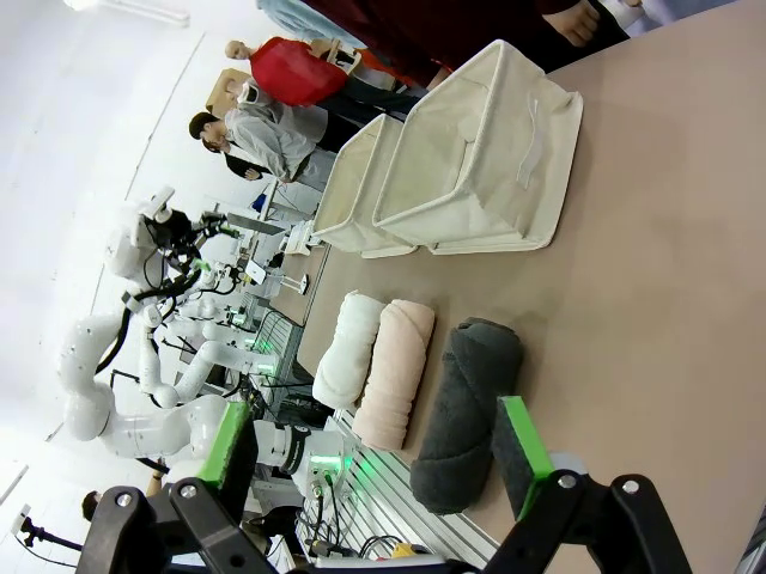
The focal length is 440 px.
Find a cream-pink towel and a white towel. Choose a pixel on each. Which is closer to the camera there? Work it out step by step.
Cream-pink towel: at (394, 372), depth ~ 59.3 cm
White towel: at (345, 347), depth ~ 75.7 cm
Depths: 59.3 < 75.7
Closer: cream-pink towel
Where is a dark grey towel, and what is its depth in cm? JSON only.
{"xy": [467, 408], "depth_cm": 41.7}
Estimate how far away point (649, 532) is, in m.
0.070
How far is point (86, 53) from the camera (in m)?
3.522
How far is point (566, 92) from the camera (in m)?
0.475
